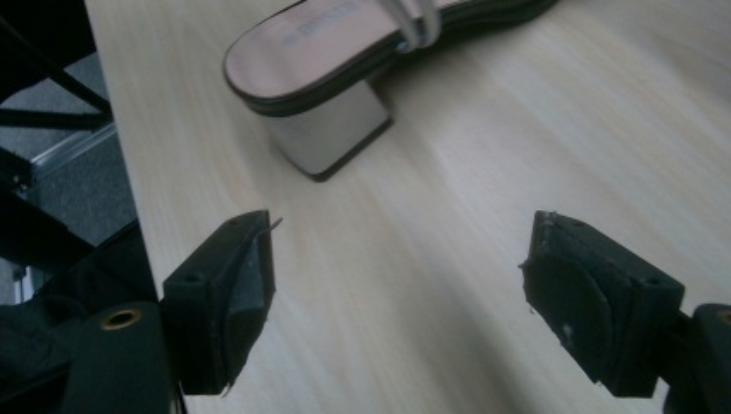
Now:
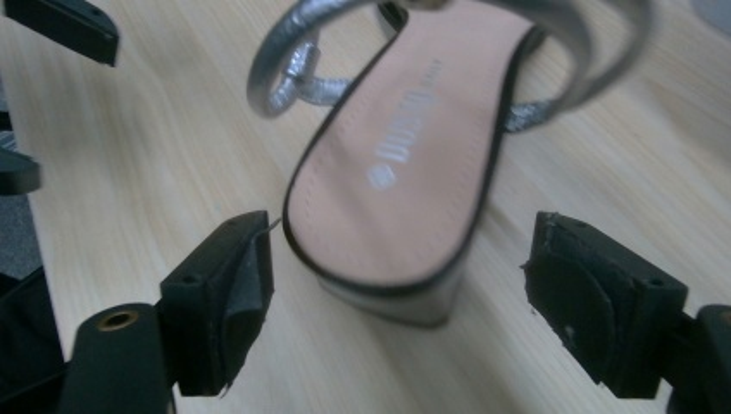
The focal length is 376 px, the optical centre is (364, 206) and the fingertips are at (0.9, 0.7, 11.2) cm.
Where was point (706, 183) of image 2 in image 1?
[706, 119]
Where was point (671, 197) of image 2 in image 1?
[672, 132]
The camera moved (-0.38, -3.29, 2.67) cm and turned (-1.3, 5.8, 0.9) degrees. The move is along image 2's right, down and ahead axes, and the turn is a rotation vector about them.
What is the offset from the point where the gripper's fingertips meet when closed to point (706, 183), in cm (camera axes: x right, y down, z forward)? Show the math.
Match in image 1: (706, 119)
Lens distortion: small
With the camera's turn undone = (706, 119) rotated by (1.3, -5.8, -0.9) degrees = (642, 113)
Parallax in y = 113 - 183 = -70 px
Pixels from centre = 113 - 206 = -93 px
Depth = (focal length · move down - pixels from centre · move ahead) / parallax = (376 · (-3.29) - (-93) · 2.67) / (-70) = (-1237.04 - (-248.31)) / (-70) = -988.73 / (-70) = 14.1 cm
Right of the camera = (x - centre x) · depth / focal length = (706 - 364) · 14.1 / 376 = 12.8 cm
Down from the camera = (y - centre y) · depth / focal length = (183 - 206) · 14.1 / 376 = -0.9 cm
Offset = (right, down, depth) - fingertips = (12.8, -0.9, 14.1) - (0.9, 0.7, 11.2) = (11.9, -1.6, 2.9) cm
Between the fingers? no
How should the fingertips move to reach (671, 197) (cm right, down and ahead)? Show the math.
Match in image 1: (672, 132)
Lens distortion: small
With the camera's turn undone = (672, 132) rotated by (1.3, -5.8, -0.9) degrees = (613, 125)
Parallax in y = 125 - 197 = -72 px
Pixels from centre = 125 - 206 = -81 px
Depth = (focal length · move down - pixels from centre · move ahead) / parallax = (376 · (-3.29) - (-81) · 2.67) / (-72) = (-1237.04 - (-216.27)) / (-72) = -1020.77 / (-72) = 14.2 cm
Right of the camera = (x - centre x) · depth / focal length = (671 - 364) · 14.2 / 376 = 11.6 cm
Down from the camera = (y - centre y) · depth / focal length = (197 - 206) · 14.2 / 376 = -0.3 cm
Offset = (right, down, depth) - fingertips = (11.6, -0.3, 14.2) - (0.9, 0.7, 11.2) = (10.7, -1.0, 3.0) cm
Between the fingers? no
